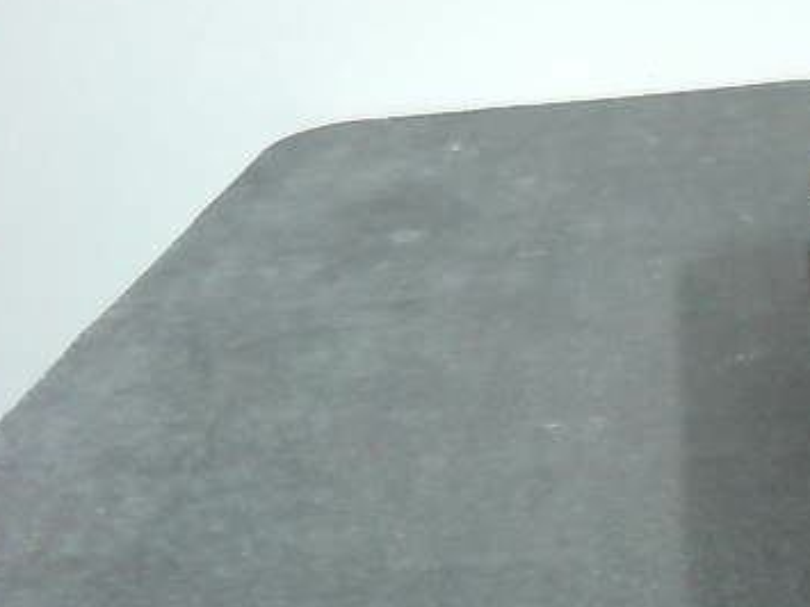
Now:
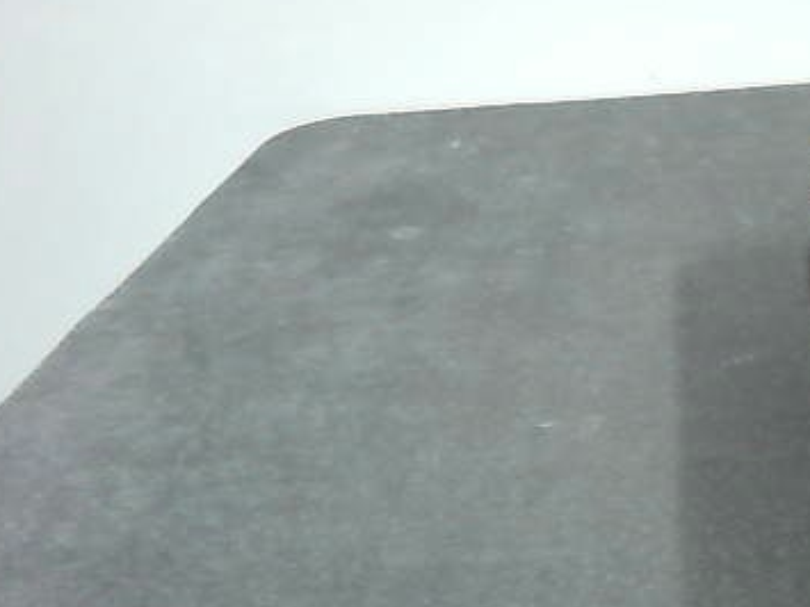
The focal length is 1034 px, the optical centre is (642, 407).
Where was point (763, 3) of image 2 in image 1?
[760, 0]
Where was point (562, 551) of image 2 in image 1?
[567, 551]
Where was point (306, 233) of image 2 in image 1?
[308, 239]
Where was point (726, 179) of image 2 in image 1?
[726, 177]
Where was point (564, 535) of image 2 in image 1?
[569, 535]
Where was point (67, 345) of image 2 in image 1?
[71, 355]
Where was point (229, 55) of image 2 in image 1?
[228, 63]
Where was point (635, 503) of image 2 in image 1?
[639, 502]
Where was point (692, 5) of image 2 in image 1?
[689, 4]
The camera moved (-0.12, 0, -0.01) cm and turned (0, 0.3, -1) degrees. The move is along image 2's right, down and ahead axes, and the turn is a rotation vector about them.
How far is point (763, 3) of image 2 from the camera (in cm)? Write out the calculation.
Match in image 1: (760, 0)
Lens distortion: small
Without the rotation = (760, 0) rotated by (0, -0.3, 1) degrees = (762, 2)
Disparity in x = 762 - 763 = -1 px, too small to triangulate
Depth ~ 67.0 cm
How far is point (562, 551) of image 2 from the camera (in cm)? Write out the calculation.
Match in image 1: (567, 551)
Lens distortion: small
Without the rotation = (567, 551) rotated by (0, -0.3, 1) degrees = (559, 550)
Disparity in x = 559 - 562 = -3 px, too small to triangulate
Depth ~ 31.7 cm
